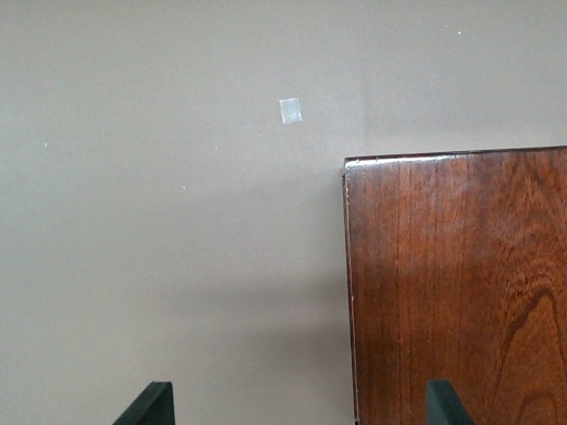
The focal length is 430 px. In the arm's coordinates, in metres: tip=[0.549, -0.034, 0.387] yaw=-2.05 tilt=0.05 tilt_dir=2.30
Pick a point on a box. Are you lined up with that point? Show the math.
Box: pixel (514, 319)
Where the gripper would land: (326, 242)
Offset right in the picture ≈ 0.159 m
Offset up in the picture ≈ -0.035 m
Picture right, in the arm's axes = (cos(yaw), sin(yaw)) = (cos(-2.05), sin(-2.05)) = (-0.461, -0.887)
Picture up, in the arm's axes = (-sin(yaw), cos(yaw)) = (0.887, -0.461)
Move = offset right · picture right + offset up · picture up = 0.159 · (-0.461, -0.887) + (-0.035) · (0.887, -0.461) = (-0.104, -0.125) m
New position = tip + move = (0.549, -0.034) + (-0.104, -0.125) = (0.445, -0.159) m
Length of the move = √((-0.104)² + (-0.125)²) = 0.163 m
Lined up (within 0.02 m)? 0.163 ≥ 0.02, so no
